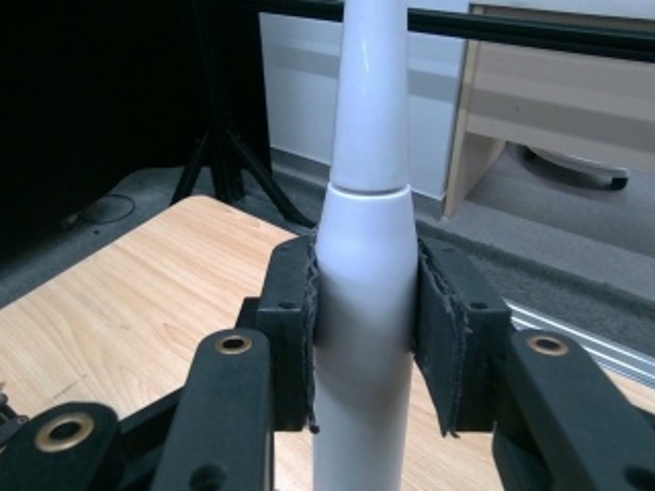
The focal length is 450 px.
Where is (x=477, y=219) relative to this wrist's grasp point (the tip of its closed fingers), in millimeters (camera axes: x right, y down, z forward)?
(498, -93, 1388)

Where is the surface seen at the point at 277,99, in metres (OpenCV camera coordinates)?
(-0.190, -0.555, 1.683)

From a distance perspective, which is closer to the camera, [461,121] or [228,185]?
[461,121]

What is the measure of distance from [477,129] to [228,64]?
800 millimetres

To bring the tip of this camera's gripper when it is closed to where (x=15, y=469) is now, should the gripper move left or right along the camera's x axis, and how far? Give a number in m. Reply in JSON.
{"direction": "left", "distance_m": 0.044}

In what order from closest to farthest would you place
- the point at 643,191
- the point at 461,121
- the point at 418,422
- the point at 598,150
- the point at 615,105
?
the point at 418,422 < the point at 615,105 < the point at 598,150 < the point at 461,121 < the point at 643,191

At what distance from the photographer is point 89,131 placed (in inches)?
52.89

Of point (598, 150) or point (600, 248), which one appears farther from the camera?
point (600, 248)

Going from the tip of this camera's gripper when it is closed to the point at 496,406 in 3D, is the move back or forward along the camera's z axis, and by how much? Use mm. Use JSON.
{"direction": "back", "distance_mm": 37}

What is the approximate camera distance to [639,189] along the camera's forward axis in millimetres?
1600

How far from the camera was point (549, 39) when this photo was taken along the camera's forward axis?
777 mm

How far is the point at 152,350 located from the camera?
0.41 meters

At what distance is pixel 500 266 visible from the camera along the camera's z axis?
1.32m

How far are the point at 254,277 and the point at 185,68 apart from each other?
1.33 m

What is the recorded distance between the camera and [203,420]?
2.14 inches

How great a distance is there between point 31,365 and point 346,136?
439 mm

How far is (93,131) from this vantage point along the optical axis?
1355mm

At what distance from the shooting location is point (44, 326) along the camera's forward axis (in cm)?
43.6

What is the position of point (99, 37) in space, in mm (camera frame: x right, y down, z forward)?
(-657, -598, 1267)

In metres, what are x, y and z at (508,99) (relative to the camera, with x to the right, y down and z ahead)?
(0.495, -0.400, 1.214)

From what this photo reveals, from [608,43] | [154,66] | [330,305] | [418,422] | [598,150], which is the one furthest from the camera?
[154,66]

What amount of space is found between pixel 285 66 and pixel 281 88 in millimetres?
87

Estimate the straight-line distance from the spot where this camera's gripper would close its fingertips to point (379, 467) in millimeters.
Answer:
51

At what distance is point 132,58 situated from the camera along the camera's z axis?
4.495 ft

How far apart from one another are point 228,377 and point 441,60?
135.1 cm

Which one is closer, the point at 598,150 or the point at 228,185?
the point at 598,150

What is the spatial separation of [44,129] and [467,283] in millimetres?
1456
